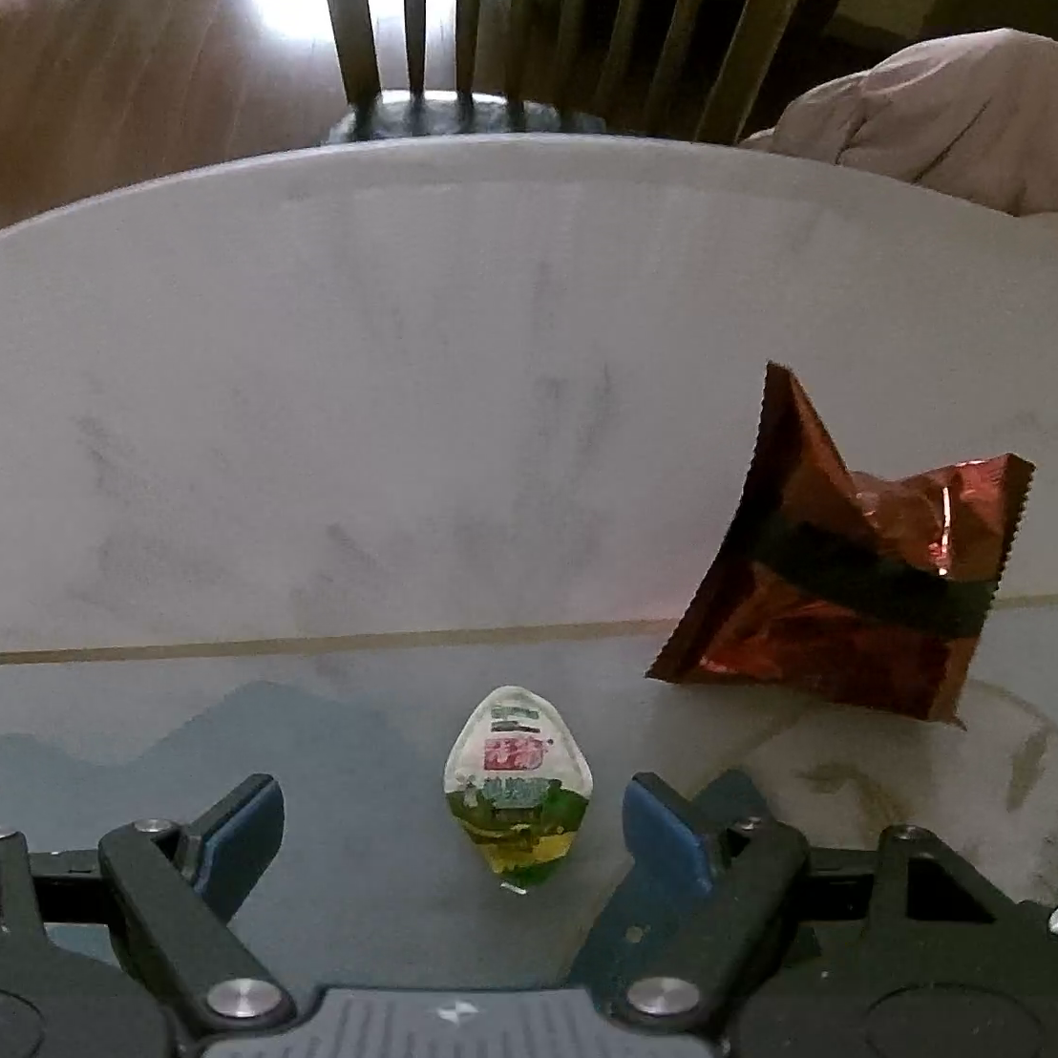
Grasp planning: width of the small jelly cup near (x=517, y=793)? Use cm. 3.5 centimeters
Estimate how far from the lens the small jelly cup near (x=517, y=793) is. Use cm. 16.8 centimeters
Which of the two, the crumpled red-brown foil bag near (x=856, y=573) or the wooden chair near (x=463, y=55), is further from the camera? the wooden chair
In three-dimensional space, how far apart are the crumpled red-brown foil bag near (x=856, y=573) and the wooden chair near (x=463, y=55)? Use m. 0.722 meters
